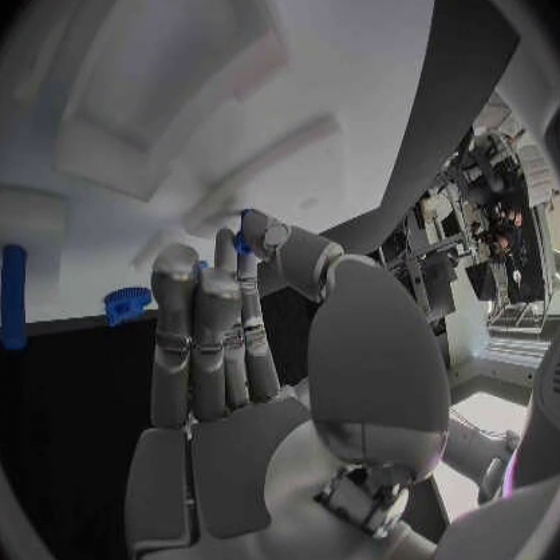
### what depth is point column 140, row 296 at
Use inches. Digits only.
6.9

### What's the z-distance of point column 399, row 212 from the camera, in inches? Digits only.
10.5

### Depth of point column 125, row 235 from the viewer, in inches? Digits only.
3.7

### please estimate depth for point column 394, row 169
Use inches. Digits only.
5.6

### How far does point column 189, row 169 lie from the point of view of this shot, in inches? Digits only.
3.1

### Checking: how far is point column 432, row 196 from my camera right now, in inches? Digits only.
36.6

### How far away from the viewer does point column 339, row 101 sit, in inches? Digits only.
2.7

